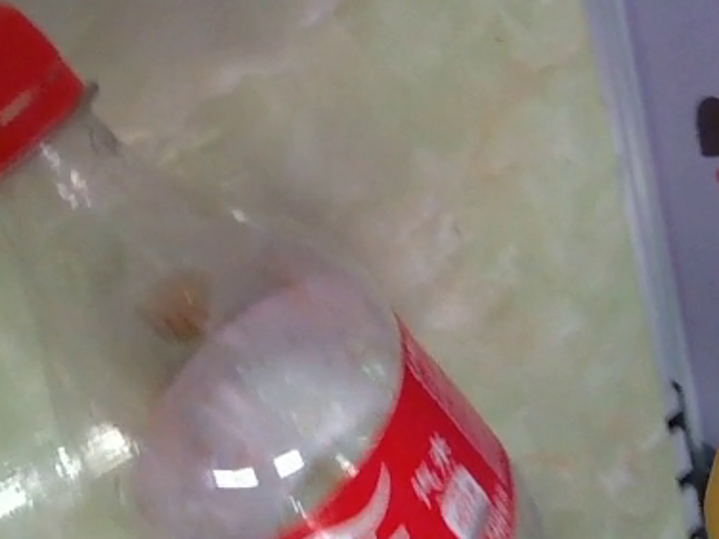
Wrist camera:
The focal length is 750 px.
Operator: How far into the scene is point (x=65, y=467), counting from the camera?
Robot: 160 mm.
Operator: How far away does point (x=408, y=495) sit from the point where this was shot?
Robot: 127 mm.
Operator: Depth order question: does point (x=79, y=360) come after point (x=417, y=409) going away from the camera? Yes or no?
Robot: Yes.
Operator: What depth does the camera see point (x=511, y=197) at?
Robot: 206 mm.
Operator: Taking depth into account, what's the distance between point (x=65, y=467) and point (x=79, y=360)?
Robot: 24 mm.
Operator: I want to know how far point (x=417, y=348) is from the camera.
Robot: 143 mm.
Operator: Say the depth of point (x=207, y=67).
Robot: 154 mm.
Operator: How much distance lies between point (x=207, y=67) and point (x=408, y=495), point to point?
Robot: 93 mm.
